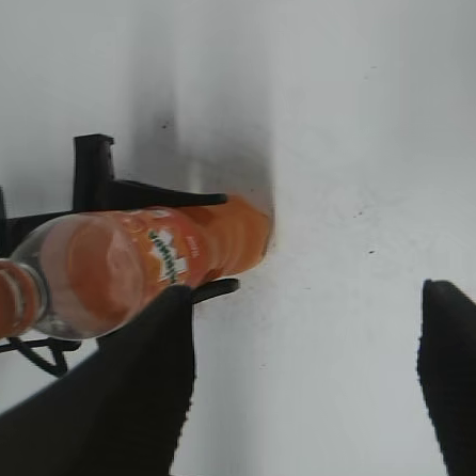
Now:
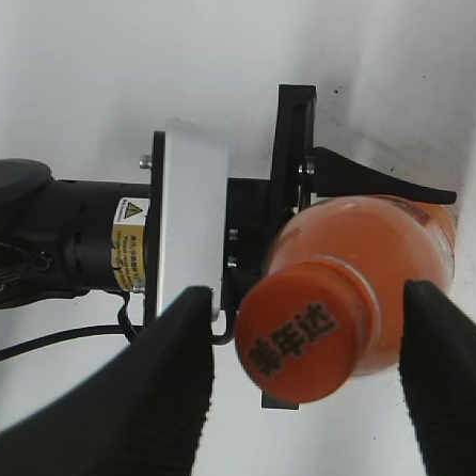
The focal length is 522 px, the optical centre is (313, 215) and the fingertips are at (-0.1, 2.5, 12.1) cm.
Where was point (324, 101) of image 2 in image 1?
[156, 136]
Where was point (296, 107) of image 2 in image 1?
[90, 152]
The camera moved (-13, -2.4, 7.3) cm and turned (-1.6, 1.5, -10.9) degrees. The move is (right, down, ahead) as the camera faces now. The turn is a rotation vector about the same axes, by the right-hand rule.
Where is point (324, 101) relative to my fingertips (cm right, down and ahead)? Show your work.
In image 1: (156, 136)
Lens distortion: small
With the camera's turn undone = (156, 136) rotated by (1.6, -1.5, 10.9) degrees = (160, 90)
Disparity in x = 160 - 324 = -164 px
Pixels from centre = 160 - 313 = -153 px
Depth = (focal length × move right - pixels from centre × move ahead) / disparity = (522 × (-13) - (-153) × 7.3) / (-164) = (-6786 - (-1116.9)) / (-164) = -5669.1 / (-164) = 34.6 cm
Right of the camera = (x - centre x) × depth / focal length = (324 - 313) × 34.6 / 522 = 0.7 cm
Down from the camera = (y - centre y) × depth / focal length = (101 - 215) × 34.6 / 522 = -7.6 cm
Offset = (right, down, depth) - fingertips = (0.7, -7.6, 34.6) - (-0.1, 2.5, 12.1) = (0.8, -10.1, 22.5) cm
Would the fingertips close on that exact spot? no
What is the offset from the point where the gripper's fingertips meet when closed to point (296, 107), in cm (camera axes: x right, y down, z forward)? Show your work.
In image 1: (90, 152)
Lens distortion: small
With the camera's turn undone = (90, 152) rotated by (1.6, -1.5, 10.9) degrees = (90, 93)
Disparity in x = 90 - 296 = -206 px
Pixels from centre = 90 - 313 = -223 px
Depth = (focal length × move right - pixels from centre × move ahead) / disparity = (522 × (-13) - (-223) × 7.3) / (-206) = (-6786 - (-1627.9)) / (-206) = -5158.1 / (-206) = 25.0 cm
Right of the camera = (x - centre x) × depth / focal length = (296 - 313) × 25.0 / 522 = -0.8 cm
Down from the camera = (y - centre y) × depth / focal length = (107 - 215) × 25.0 / 522 = -5.2 cm
Offset = (right, down, depth) - fingertips = (-0.8, -5.2, 25.0) - (-0.1, 2.5, 12.1) = (-0.7, -7.7, 12.9) cm
Would the fingertips close on that exact spot? no
